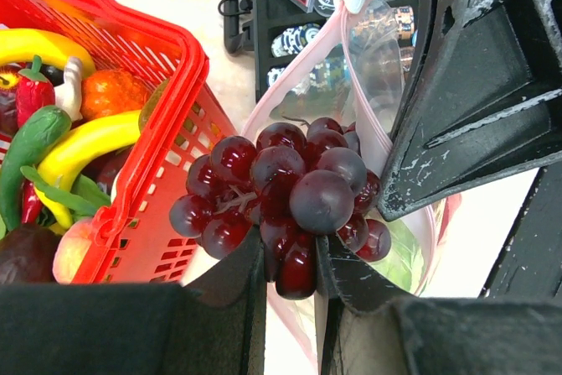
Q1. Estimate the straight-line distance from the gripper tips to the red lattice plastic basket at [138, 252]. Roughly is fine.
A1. ~224 mm

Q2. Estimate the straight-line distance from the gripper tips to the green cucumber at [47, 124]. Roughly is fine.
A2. ~275 mm

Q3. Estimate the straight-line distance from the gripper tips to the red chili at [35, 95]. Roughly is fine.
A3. ~304 mm

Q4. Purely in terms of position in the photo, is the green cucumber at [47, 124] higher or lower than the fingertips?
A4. higher

